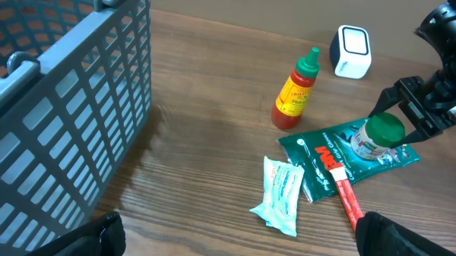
<question>If you want to line up with the yellow label @ (291, 102), is it a left or a right move?</question>
<answer>Looks like right.</answer>
<question>how should the end effector move to reach the basket @ (74, 42), relative to itself
Answer in cm.</question>
<answer>To get to the basket @ (74, 42): 13.0 cm to the left, 5.5 cm up and 12.9 cm forward.</answer>
<question>Along the line the hand is pointing, how far ahead of the fingertips does the yellow label @ (291, 102) lie in cm?</question>
<answer>Roughly 38.0 cm.</answer>
